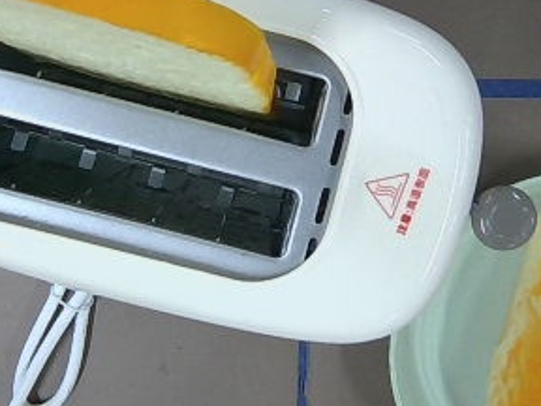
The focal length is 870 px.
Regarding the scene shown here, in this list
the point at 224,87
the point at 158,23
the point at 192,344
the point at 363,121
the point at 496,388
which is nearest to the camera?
the point at 158,23

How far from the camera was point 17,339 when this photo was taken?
50.6 centimetres

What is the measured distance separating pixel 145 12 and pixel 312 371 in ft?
1.049

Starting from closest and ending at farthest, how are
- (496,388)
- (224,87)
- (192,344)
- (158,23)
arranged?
(158,23), (224,87), (496,388), (192,344)

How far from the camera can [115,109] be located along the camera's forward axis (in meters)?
0.313

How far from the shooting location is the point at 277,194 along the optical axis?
0.327m

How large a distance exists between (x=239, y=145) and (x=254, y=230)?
1.37 inches

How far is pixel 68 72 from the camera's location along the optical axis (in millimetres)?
324

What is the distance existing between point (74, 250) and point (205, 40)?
0.118m

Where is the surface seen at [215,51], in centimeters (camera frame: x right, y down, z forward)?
(-1.5, -4.1, 23.5)

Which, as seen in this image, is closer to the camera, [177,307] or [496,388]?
[177,307]

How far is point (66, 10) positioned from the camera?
0.224 m

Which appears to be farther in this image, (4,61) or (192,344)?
(192,344)

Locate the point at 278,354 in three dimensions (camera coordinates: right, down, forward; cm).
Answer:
(0.5, 8.5, 50.3)

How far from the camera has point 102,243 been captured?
32.1 centimetres

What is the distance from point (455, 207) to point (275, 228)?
0.066 meters

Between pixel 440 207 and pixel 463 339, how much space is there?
20.3cm

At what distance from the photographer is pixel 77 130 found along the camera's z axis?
12.37 inches

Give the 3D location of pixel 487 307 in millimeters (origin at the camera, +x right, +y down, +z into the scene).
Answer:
(120, 57, 492)

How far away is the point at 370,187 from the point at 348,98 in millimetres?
33

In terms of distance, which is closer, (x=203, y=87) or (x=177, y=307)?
(x=203, y=87)

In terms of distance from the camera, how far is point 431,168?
0.310 m

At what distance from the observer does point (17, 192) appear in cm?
32.1
